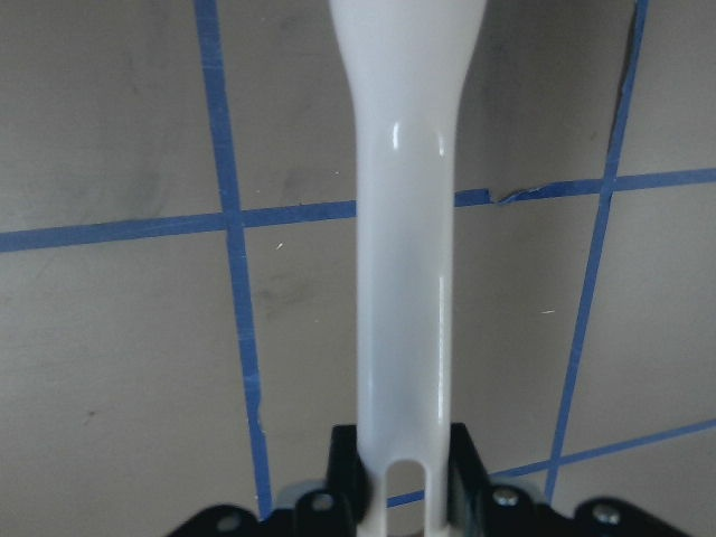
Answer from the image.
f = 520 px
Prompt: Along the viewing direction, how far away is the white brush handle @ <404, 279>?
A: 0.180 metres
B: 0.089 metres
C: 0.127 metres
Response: C: 0.127 metres

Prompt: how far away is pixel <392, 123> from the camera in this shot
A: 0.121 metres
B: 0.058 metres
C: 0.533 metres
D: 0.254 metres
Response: A: 0.121 metres

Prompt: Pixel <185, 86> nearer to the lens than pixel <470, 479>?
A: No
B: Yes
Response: A: No

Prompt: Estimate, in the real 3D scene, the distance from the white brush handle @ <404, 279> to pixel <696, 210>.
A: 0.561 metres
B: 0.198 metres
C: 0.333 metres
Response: C: 0.333 metres

